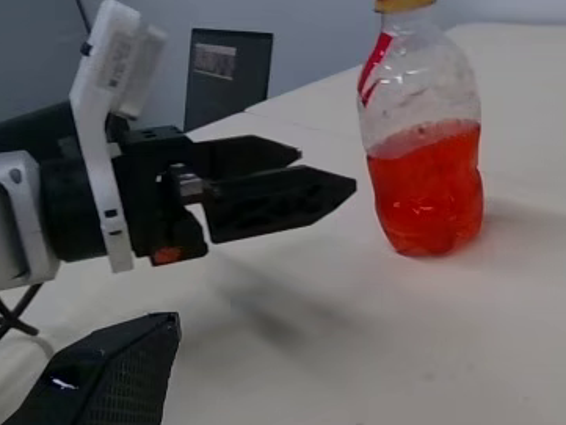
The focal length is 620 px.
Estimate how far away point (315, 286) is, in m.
0.374
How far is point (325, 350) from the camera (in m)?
0.324
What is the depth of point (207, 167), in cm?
32.1
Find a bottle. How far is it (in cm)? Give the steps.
Position in the image: (422, 129)
Edge pixels: (358, 110), (480, 106)
Apparent size = √((480 − 358)² + (110 − 106)²) = 122 px
Physical size ≈ 6.6 cm
Depth = focal length × physical size ÷ apparent size = 620 × 6.6 ÷ 122 = 33.5 cm
